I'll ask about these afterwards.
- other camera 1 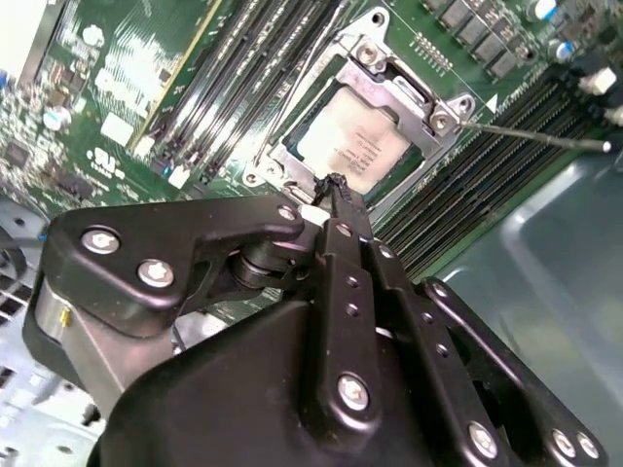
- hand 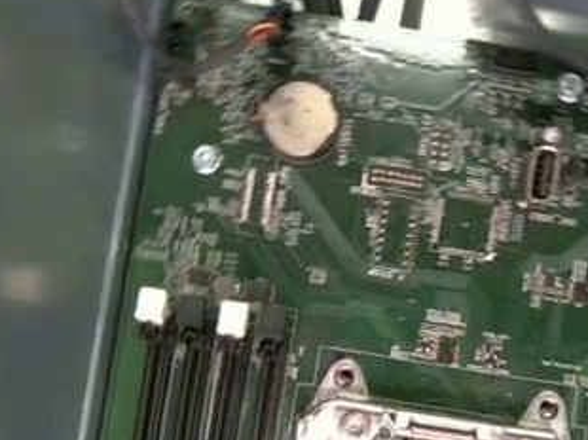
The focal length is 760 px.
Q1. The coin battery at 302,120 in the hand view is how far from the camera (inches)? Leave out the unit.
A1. 7.9

